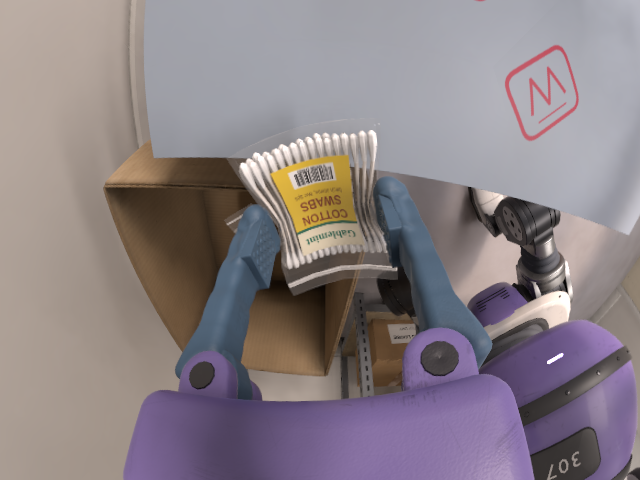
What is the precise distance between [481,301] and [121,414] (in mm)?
1106

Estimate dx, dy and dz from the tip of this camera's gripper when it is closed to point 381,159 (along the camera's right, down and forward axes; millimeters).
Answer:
(41, -43, 33)

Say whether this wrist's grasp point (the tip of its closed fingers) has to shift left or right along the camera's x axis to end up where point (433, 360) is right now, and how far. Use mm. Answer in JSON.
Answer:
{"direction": "right", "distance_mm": 24}

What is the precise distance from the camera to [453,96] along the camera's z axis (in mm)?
136

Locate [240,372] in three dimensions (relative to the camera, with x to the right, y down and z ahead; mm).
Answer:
(-25, 42, 70)

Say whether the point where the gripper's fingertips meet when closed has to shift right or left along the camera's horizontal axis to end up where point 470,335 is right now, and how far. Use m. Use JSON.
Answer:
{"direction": "right", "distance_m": 0.037}

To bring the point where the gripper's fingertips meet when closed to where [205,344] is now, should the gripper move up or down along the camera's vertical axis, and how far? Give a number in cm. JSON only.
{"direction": "down", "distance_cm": 4.7}

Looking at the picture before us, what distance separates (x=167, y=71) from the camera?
0.127 metres

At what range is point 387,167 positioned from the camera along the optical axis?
0.172 m

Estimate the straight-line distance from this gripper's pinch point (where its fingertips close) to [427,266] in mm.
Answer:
70

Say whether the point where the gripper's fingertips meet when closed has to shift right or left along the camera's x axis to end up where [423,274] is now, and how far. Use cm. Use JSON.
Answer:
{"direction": "right", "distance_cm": 3.0}

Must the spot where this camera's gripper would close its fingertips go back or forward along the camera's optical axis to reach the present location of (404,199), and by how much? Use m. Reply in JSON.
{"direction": "back", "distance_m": 0.025}

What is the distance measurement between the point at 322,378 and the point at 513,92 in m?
1.303

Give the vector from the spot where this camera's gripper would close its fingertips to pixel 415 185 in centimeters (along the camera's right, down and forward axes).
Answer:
(30.2, -16.1, 63.0)

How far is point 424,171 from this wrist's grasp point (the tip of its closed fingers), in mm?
91

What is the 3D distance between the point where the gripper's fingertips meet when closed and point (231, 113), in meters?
0.095

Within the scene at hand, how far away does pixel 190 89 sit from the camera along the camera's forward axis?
0.449 feet

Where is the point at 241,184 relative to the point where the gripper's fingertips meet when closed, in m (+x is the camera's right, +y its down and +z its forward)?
(-0.068, -0.034, 0.070)

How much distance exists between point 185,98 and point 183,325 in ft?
1.343

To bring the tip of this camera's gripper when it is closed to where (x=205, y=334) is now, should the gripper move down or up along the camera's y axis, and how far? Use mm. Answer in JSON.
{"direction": "down", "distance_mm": 45}
